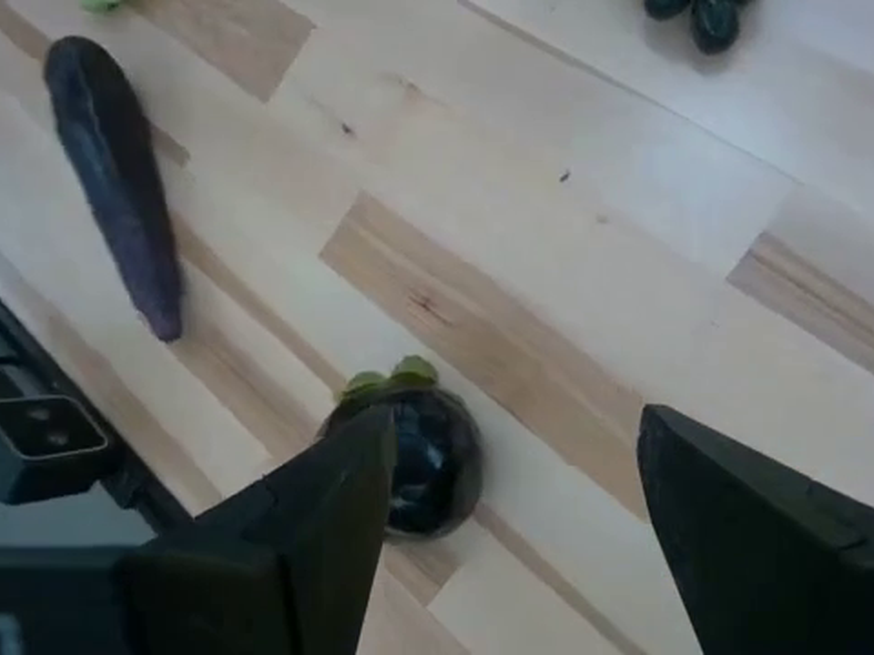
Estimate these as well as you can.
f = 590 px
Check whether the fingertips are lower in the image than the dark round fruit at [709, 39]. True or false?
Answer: true
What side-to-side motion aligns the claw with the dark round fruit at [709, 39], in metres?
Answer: right by 0.078 metres
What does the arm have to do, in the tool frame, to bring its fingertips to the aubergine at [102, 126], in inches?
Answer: left by 7.5 inches, up by 1.9 inches and forward by 8.3 inches
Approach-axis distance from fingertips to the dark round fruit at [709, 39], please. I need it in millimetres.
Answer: around 142 millimetres
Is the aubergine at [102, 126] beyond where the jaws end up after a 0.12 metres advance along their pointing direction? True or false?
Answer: true
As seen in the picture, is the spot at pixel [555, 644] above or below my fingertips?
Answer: below
